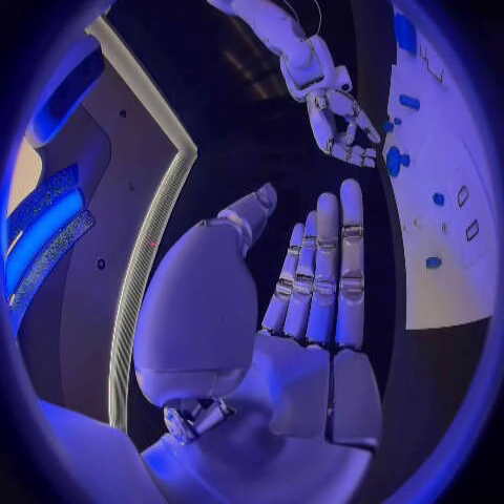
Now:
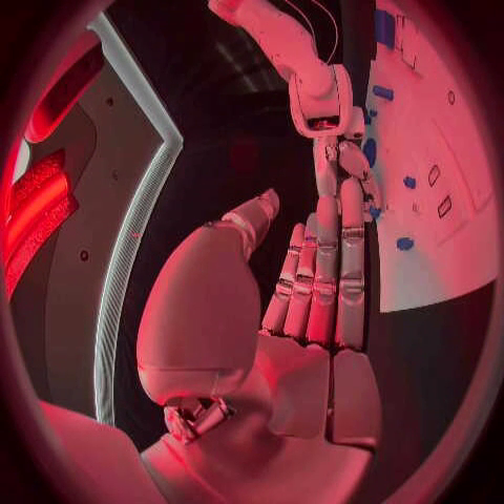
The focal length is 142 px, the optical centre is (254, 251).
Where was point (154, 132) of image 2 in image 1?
[168, 143]
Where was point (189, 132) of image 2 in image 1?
[203, 141]
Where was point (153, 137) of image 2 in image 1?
[168, 147]
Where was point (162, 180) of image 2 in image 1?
[177, 189]
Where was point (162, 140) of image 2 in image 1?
[176, 150]
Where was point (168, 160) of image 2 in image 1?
[183, 170]
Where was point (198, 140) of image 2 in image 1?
[212, 148]
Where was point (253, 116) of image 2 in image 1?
[266, 122]
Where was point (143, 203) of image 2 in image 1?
[159, 213]
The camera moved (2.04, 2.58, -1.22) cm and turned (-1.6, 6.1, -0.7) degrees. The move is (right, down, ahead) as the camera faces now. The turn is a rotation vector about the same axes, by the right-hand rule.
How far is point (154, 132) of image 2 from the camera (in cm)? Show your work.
Same point in image 1: (168, 143)
Lens distortion: too large to triangulate
Estimated depth ≈ 130.0 cm
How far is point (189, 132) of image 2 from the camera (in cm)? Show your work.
Same point in image 1: (203, 141)
Lens distortion: too large to triangulate
Estimated depth ≈ 143.8 cm
